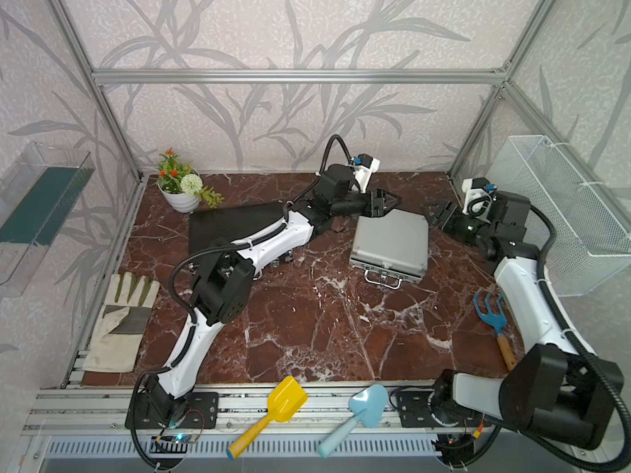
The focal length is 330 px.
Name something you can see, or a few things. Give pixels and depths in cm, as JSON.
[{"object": "potted plant white pot", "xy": [181, 184], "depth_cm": 99.4}, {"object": "yellow toy shovel", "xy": [284, 401], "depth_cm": 76.2}]
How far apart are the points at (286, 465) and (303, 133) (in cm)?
90.8
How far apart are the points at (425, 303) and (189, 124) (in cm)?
90.8
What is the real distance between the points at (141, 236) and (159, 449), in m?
0.574
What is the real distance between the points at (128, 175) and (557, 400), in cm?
127.5
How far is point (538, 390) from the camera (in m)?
0.410
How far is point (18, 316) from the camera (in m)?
0.726
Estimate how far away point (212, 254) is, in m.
0.572
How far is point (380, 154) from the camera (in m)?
1.232
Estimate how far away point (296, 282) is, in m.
0.956
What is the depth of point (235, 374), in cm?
80.2
